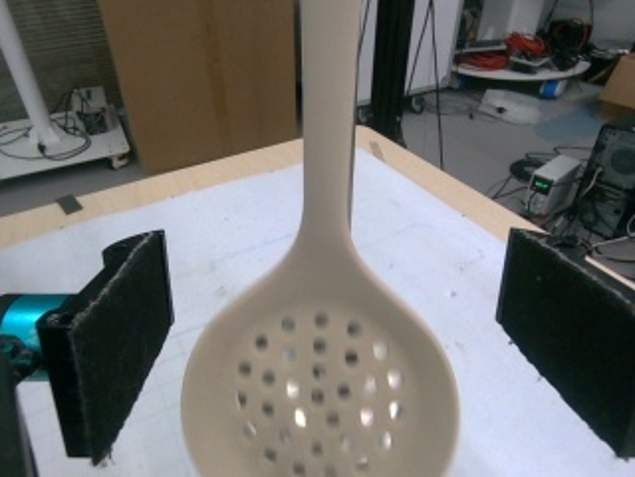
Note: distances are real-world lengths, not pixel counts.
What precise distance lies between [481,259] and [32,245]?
44.2 centimetres

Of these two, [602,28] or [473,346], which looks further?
[602,28]

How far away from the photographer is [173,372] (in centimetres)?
30.3

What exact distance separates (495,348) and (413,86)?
2.163 metres

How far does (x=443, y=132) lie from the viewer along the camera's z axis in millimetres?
2222

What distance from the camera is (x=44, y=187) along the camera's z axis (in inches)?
69.94

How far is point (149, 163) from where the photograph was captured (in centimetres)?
187.4

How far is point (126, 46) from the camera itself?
1.589 m

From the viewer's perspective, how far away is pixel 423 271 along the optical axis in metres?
0.391

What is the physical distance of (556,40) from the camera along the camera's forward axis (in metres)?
2.671

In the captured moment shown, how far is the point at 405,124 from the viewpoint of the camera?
7.548 feet

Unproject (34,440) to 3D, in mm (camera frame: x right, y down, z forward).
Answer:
(-180, 128, 262)

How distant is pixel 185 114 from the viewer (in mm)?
1827

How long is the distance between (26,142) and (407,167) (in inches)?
80.65

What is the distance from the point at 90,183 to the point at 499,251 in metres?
1.813

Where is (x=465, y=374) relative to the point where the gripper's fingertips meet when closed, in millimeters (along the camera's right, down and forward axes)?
(101, 88, 193)

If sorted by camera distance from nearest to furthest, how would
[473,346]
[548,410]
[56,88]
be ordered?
[548,410]
[473,346]
[56,88]

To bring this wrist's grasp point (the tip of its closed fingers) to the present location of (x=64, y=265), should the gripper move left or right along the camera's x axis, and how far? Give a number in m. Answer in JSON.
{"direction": "left", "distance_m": 0.245}

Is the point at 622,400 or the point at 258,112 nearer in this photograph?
the point at 622,400

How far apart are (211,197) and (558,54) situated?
9.097 ft

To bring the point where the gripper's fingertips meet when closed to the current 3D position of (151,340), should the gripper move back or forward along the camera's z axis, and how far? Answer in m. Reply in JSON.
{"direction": "back", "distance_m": 0.023}

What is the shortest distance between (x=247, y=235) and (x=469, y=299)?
0.707 ft

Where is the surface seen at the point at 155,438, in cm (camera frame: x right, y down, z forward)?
(-10.2, 12.6, 26.4)

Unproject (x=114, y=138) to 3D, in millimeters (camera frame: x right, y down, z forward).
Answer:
(-950, -469, 1950)

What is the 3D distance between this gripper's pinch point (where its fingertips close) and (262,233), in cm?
33.0

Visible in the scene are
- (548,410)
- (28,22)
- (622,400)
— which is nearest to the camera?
(622,400)

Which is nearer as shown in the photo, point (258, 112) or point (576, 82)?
point (258, 112)
